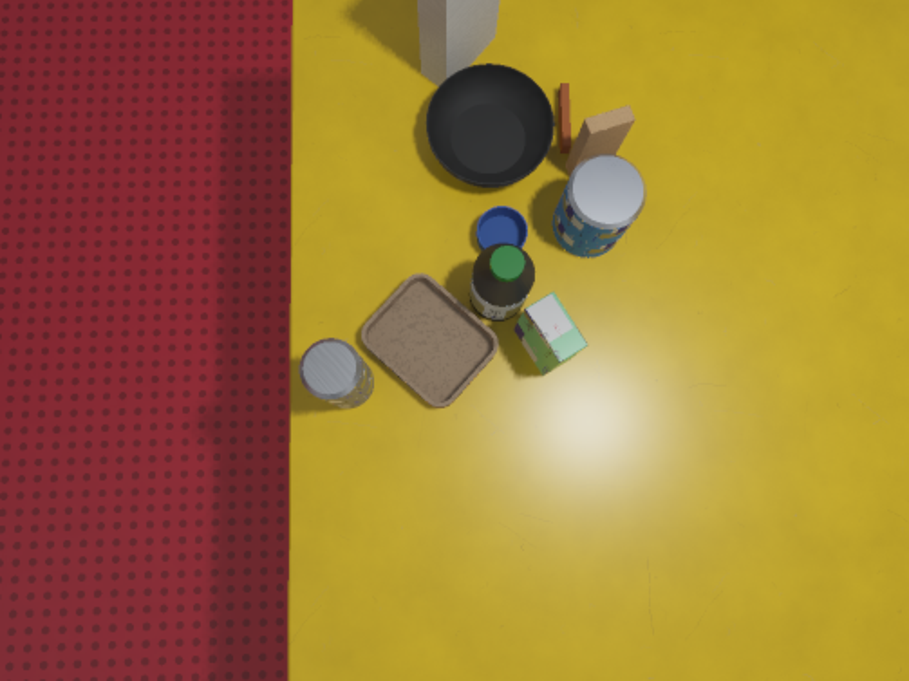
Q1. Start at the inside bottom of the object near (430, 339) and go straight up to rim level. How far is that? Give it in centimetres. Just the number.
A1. 2.1

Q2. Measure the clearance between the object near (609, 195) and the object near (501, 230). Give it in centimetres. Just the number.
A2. 3.0

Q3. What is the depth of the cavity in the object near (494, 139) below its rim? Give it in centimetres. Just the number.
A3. 3.7

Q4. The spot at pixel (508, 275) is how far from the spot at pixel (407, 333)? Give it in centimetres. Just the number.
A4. 16.2

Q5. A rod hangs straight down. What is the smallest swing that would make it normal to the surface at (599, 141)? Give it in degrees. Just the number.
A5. 90

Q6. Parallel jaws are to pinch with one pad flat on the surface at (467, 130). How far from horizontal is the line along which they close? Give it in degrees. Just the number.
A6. 90

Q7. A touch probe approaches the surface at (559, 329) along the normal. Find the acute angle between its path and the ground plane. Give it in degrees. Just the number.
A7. 90

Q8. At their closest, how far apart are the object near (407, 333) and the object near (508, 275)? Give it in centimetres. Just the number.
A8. 0.8

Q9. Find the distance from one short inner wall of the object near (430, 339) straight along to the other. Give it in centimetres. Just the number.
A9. 11.0

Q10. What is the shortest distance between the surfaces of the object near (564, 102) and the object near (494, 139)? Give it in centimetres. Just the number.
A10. 1.6

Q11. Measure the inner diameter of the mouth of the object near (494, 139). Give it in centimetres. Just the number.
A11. 13.0

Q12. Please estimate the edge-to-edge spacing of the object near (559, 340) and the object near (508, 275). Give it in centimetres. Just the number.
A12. 1.1

